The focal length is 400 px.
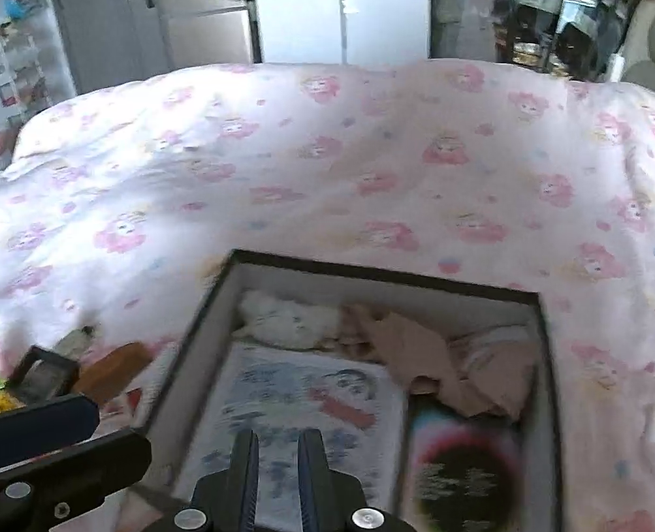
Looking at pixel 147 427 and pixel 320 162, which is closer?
pixel 147 427

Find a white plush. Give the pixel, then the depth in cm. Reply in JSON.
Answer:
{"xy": [292, 314], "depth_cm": 37.9}

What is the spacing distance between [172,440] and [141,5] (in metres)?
2.463

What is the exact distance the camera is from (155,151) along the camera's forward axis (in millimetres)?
741

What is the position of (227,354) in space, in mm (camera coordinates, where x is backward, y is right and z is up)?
(-367, -95, -83)

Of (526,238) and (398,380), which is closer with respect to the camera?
(398,380)

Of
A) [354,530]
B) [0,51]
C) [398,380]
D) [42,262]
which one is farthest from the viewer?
[0,51]

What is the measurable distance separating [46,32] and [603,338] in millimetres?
2930

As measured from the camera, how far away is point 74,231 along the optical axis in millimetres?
551

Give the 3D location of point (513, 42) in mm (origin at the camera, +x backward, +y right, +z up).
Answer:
(-1452, 851, 1027)

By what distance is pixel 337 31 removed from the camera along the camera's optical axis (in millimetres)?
1583

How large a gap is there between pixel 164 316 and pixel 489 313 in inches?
13.99

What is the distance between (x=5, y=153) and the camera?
151.4 centimetres

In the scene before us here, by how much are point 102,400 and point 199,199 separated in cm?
35.1

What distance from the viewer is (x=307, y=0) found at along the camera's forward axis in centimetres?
150.5

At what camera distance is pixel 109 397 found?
1.165 ft

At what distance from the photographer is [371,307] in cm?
38.0

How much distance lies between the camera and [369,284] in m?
0.369
